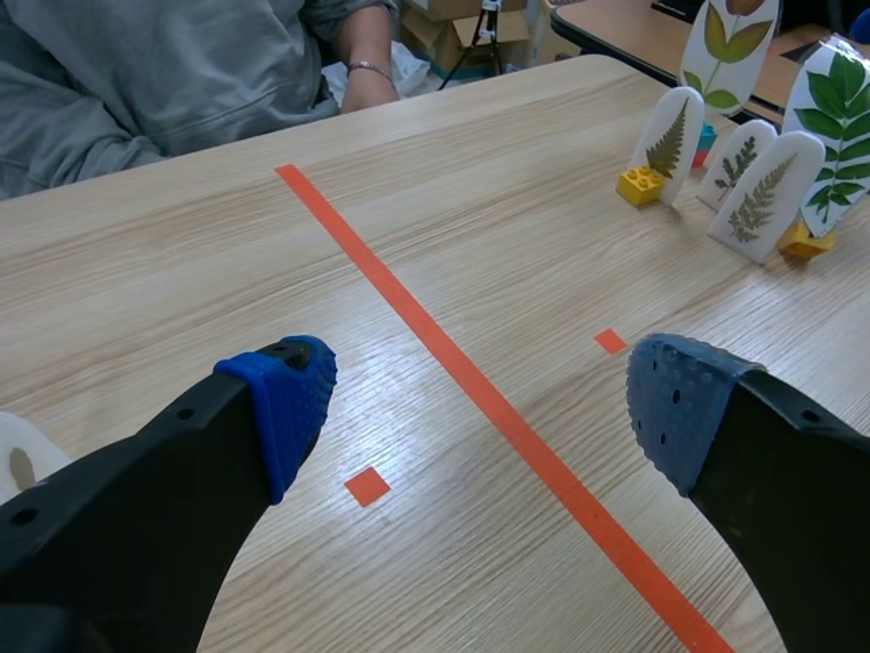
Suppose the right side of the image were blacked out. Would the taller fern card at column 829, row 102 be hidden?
yes
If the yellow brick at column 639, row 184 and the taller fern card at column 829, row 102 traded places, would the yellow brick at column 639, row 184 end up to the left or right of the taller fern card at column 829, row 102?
right
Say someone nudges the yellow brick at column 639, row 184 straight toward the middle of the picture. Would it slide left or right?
left
